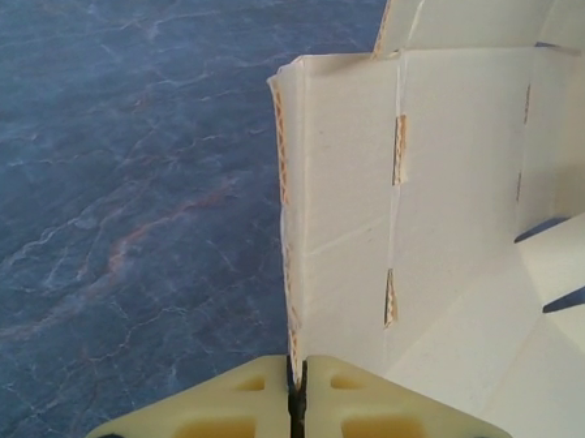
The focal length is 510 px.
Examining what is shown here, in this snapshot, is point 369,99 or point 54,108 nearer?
point 369,99

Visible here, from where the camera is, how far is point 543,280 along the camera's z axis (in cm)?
27.8

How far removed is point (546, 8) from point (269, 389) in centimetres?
20.0

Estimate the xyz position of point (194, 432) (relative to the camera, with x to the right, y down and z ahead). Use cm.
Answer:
(-1.4, 3.0, 7.3)

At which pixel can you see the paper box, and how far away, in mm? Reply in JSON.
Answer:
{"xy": [454, 179], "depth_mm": 173}

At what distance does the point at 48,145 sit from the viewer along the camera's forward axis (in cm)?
28.4

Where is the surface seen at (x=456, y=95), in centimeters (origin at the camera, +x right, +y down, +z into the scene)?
(5.2, -3.9, 15.9)

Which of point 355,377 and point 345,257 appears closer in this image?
point 355,377

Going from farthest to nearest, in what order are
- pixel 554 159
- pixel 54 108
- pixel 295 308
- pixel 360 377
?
pixel 54 108 > pixel 554 159 > pixel 295 308 > pixel 360 377

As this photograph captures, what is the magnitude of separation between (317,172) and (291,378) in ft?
0.142

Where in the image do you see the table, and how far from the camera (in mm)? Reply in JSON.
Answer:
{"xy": [77, 140], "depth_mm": 291}

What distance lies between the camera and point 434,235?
16.9 centimetres

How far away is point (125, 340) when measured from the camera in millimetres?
225

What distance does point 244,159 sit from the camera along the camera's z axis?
311mm

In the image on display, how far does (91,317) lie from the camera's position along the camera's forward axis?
0.750 ft

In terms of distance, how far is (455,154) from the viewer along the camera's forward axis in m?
0.169

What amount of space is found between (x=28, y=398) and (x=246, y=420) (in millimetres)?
169

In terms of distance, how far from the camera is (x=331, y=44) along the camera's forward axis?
41.7cm

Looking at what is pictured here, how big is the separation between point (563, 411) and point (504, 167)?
119 millimetres
